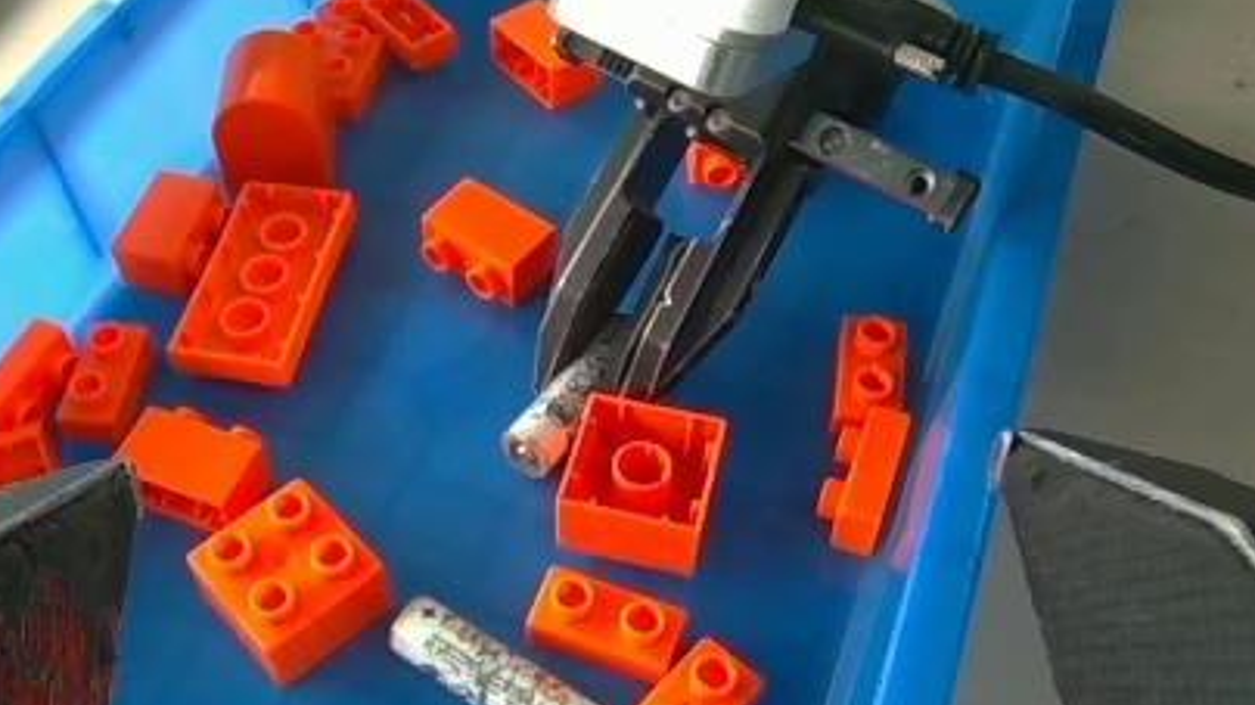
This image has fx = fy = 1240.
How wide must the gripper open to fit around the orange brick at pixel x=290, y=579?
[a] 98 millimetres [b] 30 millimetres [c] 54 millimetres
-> [b]
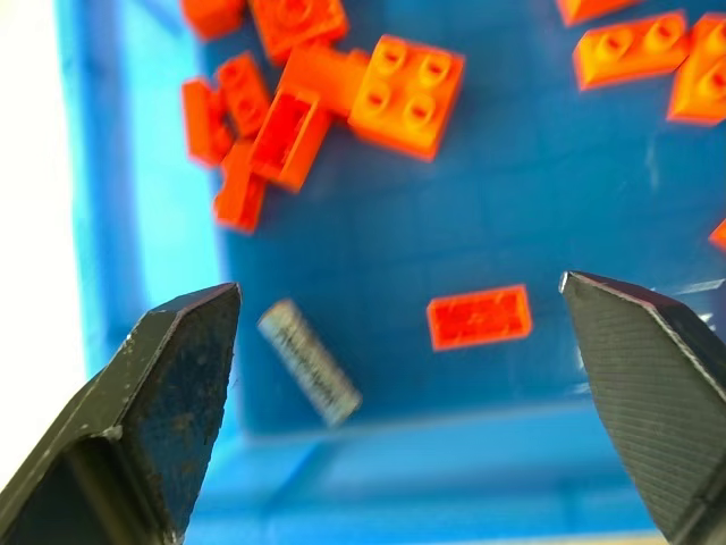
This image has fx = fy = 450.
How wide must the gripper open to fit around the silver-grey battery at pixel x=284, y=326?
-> 15 millimetres.
